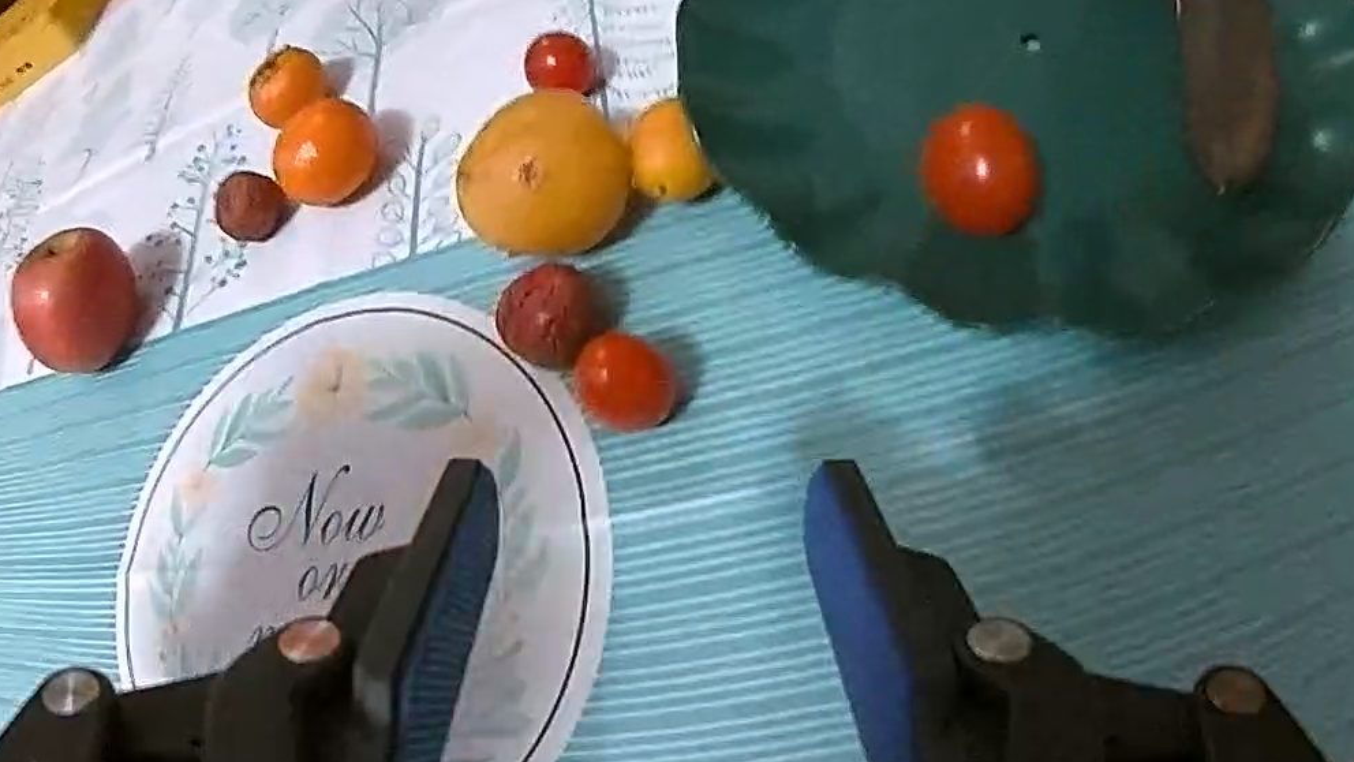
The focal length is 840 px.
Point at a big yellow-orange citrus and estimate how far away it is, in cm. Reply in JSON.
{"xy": [543, 171], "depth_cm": 24.2}
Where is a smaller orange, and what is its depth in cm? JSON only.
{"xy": [669, 149], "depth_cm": 25.4}
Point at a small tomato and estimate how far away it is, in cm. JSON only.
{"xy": [628, 381], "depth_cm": 21.9}
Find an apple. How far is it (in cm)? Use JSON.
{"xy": [74, 301], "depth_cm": 29.7}
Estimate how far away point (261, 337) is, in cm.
30.5
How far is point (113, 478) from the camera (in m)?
0.290
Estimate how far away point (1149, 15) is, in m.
0.246
